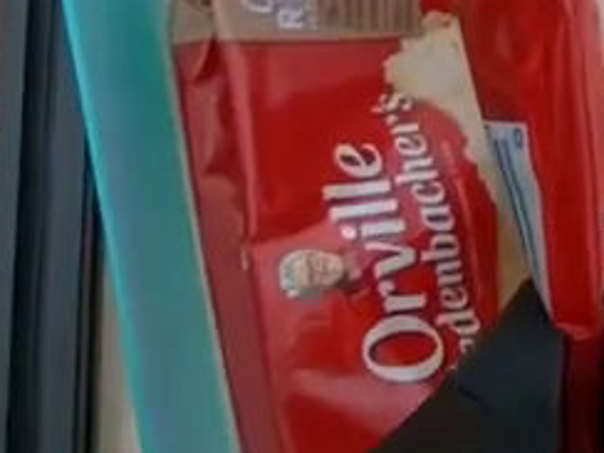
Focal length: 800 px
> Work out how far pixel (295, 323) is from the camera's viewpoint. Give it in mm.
around 167 mm
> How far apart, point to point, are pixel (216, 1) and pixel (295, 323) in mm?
around 68 mm
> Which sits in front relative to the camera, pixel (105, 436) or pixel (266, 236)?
pixel (266, 236)
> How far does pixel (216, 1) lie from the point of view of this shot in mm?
around 173 mm
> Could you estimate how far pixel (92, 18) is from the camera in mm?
around 180 mm
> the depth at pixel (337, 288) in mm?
around 166 mm
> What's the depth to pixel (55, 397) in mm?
around 186 mm
